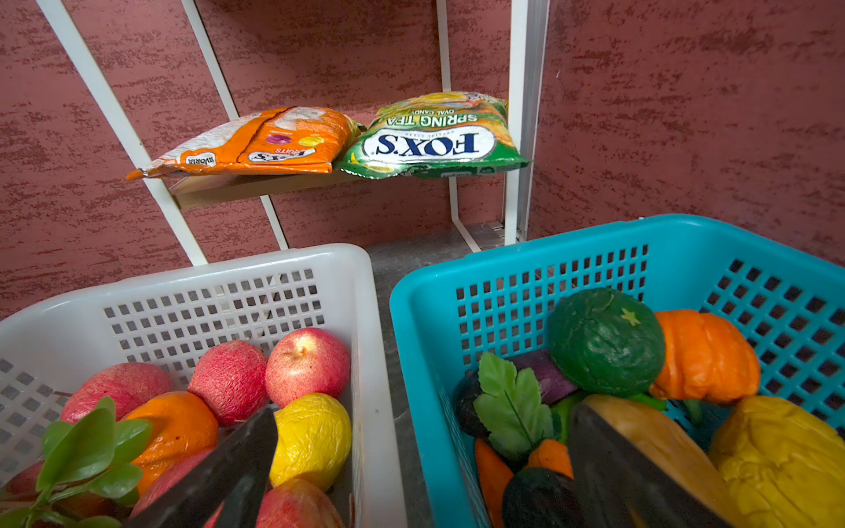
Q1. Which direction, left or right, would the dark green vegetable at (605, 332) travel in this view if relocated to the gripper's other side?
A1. Left

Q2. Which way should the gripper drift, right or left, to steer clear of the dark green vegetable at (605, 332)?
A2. Left

